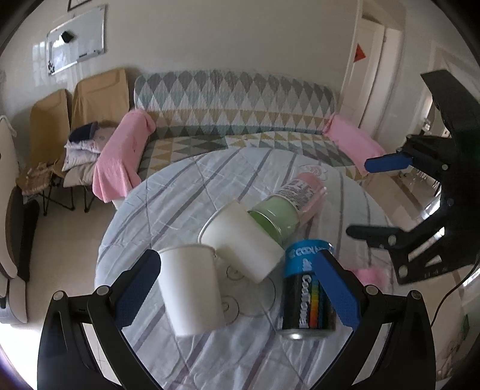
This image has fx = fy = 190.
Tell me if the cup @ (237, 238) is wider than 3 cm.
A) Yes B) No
A) Yes
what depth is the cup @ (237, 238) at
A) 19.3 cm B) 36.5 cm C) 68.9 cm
A) 19.3 cm
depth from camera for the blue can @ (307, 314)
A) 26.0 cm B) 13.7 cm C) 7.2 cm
B) 13.7 cm
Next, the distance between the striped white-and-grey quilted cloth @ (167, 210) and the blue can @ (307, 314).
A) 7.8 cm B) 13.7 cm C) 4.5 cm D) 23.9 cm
D) 23.9 cm
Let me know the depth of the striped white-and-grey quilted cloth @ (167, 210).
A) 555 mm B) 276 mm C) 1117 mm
B) 276 mm
